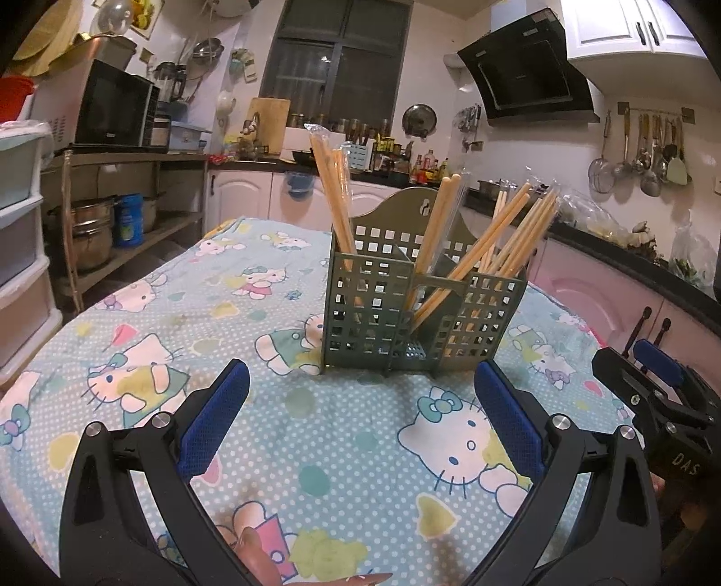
What's the camera's distance to the spot at (x=468, y=350)?
A. 24.9 cm
B. 37.3 cm
C. 55.8 cm
A.
I need the actual distance from the spot at (x=225, y=144) to the spot at (x=203, y=399), not the on-screen one.
A. 225.6 cm
B. 124.0 cm
A.
Order the spot at (x=203, y=399) and the spot at (x=225, y=144) by distance to the camera: which is closest?
A. the spot at (x=225, y=144)
B. the spot at (x=203, y=399)
B.
If I'm looking through this camera, how far away is the spot at (x=276, y=423)?
A. 37.6 cm
B. 16.9 cm
C. 56.1 cm
D. 25.2 cm
B.
